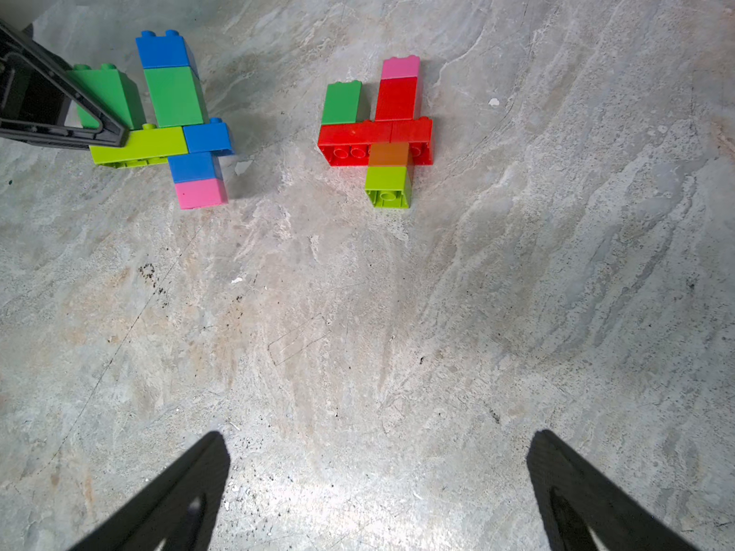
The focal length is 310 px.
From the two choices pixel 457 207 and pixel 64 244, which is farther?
pixel 64 244

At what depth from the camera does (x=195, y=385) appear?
27.4 centimetres

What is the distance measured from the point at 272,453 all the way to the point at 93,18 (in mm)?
617

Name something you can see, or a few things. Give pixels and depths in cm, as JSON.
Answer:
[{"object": "green brick", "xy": [109, 92], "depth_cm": 23.3}, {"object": "lime bar", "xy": [139, 148], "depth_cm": 24.3}]

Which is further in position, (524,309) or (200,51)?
(200,51)

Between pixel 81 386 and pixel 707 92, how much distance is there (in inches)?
23.28

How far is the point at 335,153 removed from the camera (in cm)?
27.7

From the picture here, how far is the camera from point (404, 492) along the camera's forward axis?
21.8cm

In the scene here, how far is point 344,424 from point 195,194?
21.0 centimetres

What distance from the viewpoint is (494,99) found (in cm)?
27.4

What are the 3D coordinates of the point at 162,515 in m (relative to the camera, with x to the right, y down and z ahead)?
(-0.047, 0.051, 0.071)

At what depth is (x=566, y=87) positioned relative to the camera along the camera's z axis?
0.261m

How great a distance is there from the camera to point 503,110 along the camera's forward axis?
0.269m

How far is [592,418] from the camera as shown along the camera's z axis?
203 mm

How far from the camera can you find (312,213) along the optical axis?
289mm

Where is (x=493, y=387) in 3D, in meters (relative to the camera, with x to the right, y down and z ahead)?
(0.090, 0.074, 0.221)

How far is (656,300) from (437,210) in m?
0.163

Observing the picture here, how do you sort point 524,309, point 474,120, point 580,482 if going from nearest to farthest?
point 580,482 → point 524,309 → point 474,120
